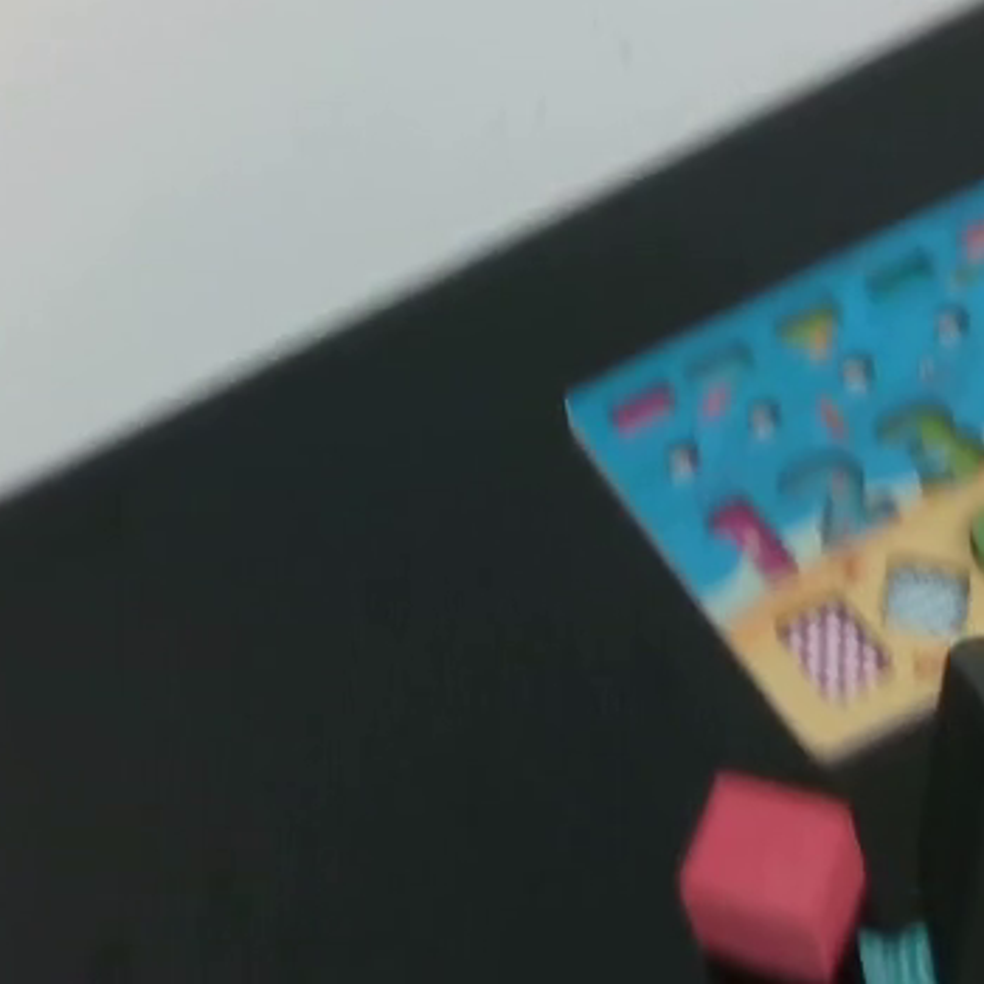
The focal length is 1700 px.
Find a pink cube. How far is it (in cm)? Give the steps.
Location: (771, 872)
Edges: (687, 852), (858, 908)
Apparent span = sqrt((858 - 687)^2 + (908 - 852)^2) = 180 px
Physical span: about 4.5 cm
Depth = focal length * physical span / apparent span = 1700 * 4.5 / 180 = 42.5 cm
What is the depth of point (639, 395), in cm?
61.1
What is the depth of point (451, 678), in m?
0.55
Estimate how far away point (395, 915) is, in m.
0.49
